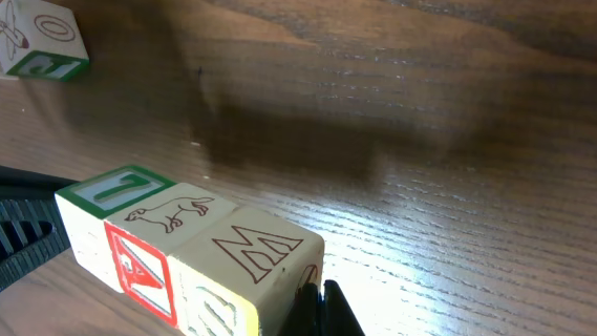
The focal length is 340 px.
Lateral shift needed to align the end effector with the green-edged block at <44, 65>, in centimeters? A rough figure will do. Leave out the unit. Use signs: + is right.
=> -15
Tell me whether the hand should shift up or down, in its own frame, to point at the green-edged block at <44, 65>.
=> up
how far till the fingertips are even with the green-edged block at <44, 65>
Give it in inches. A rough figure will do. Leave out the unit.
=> 5
